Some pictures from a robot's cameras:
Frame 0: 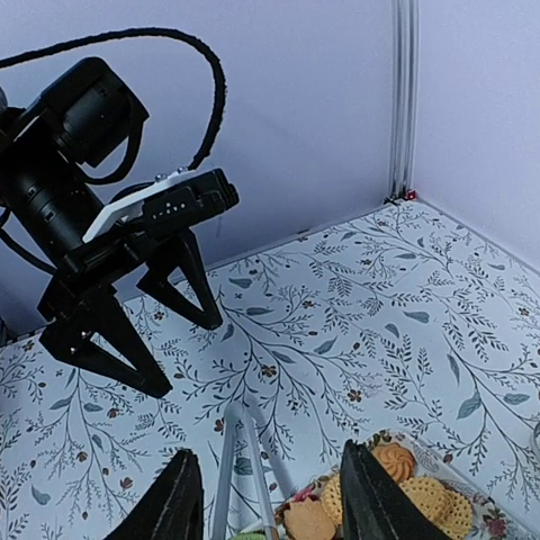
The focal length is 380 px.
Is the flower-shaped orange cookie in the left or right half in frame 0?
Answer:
Right.
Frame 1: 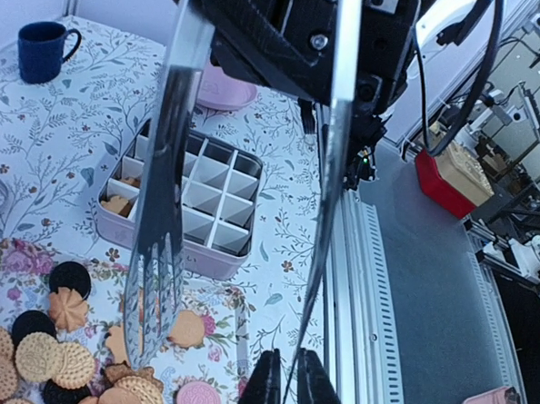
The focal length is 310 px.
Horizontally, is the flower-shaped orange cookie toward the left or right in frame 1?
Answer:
Left.
